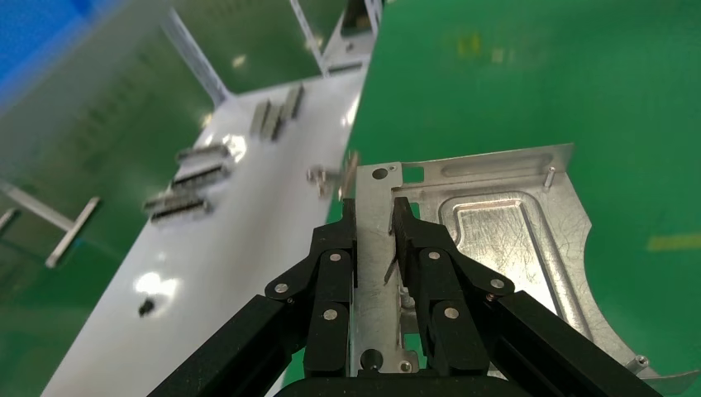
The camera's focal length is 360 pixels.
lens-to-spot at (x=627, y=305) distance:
248 millimetres
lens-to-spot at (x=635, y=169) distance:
306 millimetres
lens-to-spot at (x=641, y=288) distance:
252 millimetres
